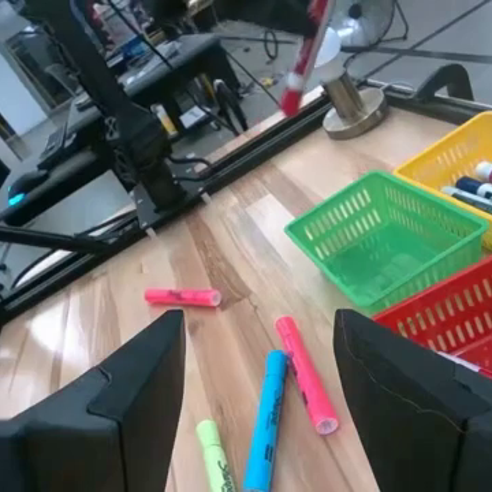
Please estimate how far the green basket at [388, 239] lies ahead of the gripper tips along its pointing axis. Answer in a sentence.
The gripper's remaining advance to be level with the green basket at [388, 239] is 323 millimetres.
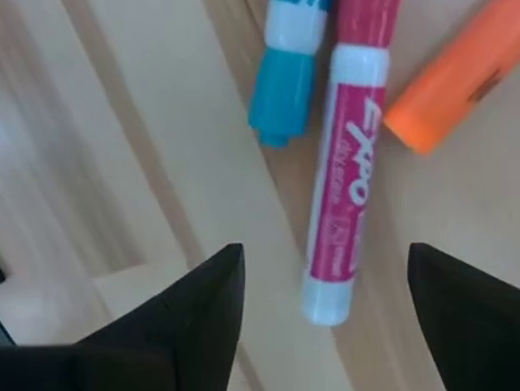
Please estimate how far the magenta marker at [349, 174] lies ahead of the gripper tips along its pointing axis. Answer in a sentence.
The gripper's remaining advance to be level with the magenta marker at [349, 174] is 18 millimetres.
